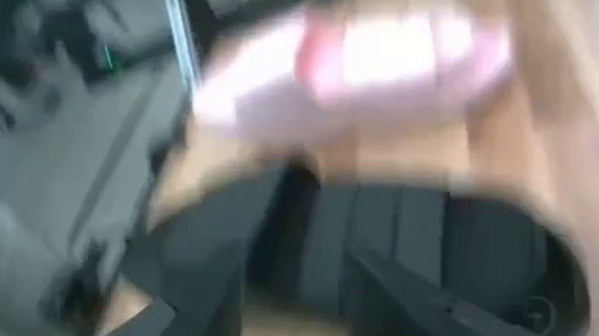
the spot at 409,48 vs the spot at 297,274 nearer: The spot at 297,274
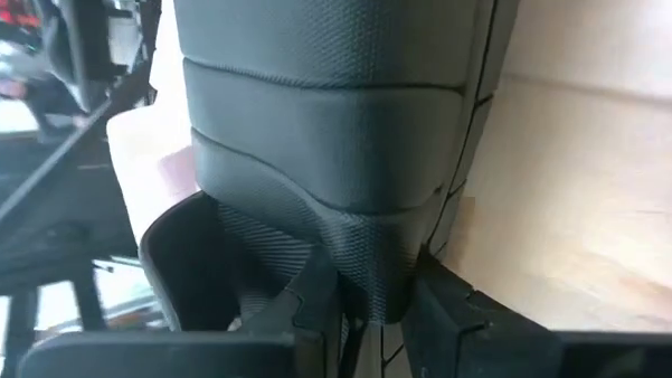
the spot at 280,98 vs the spot at 474,167 nearer: The spot at 280,98
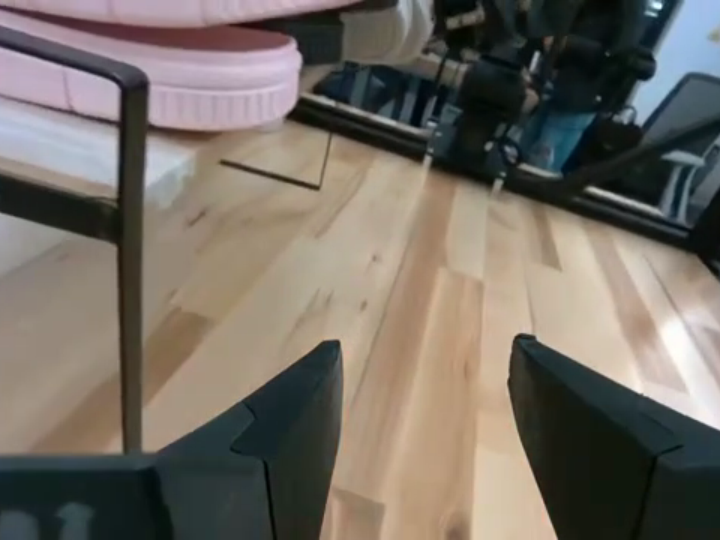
the spot at 212,395 vs the spot at 279,416 nearer: The spot at 279,416
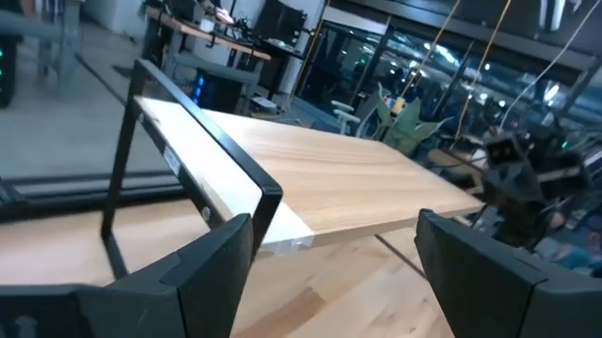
the spot at 366,67 vs the spot at 416,182 nearer: The spot at 416,182
